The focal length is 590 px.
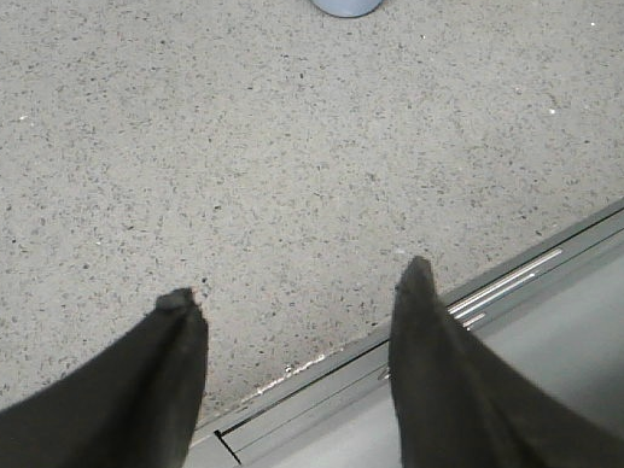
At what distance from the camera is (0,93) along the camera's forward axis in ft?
1.136

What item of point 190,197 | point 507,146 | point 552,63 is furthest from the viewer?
point 552,63

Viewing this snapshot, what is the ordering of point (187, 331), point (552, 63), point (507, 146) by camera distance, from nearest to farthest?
point (187, 331) < point (507, 146) < point (552, 63)

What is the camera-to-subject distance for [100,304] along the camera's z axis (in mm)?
300

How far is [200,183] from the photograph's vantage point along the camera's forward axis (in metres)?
0.330

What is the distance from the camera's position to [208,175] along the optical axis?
0.333 metres

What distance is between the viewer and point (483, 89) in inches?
14.44

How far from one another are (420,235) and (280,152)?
93mm

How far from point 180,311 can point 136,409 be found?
2.7 centimetres

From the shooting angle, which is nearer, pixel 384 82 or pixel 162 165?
pixel 162 165

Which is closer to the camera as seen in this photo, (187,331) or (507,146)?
(187,331)

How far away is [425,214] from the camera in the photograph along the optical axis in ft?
1.084

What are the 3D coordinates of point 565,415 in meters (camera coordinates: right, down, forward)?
(0.032, 0.023, 0.078)

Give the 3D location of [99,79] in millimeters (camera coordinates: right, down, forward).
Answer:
(-128, -94, 354)

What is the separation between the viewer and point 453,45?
1.245 ft

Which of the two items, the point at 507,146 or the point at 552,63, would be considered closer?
the point at 507,146

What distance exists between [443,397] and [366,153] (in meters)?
0.258

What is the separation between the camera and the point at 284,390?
294mm

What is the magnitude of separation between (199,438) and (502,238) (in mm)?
189

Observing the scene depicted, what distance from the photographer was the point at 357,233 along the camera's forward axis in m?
0.323

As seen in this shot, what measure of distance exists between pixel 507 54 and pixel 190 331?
0.336 metres

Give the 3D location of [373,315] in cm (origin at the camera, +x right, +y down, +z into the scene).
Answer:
(3.2, 4.2, 30.6)

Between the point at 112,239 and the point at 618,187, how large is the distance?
0.286 meters
